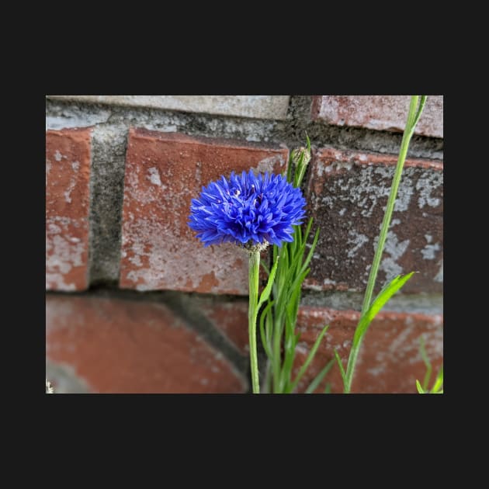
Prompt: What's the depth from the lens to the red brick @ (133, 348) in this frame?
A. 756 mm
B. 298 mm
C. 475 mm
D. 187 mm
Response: B.

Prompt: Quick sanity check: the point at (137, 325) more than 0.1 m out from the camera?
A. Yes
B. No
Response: A.

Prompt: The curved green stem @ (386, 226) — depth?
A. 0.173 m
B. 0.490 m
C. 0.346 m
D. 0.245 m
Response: D.

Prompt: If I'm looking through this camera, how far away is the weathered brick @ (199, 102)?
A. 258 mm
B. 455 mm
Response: A.

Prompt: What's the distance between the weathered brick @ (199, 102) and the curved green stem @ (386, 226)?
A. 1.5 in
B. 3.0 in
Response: B.

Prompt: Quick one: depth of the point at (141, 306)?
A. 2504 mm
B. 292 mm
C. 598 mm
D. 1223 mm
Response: B.

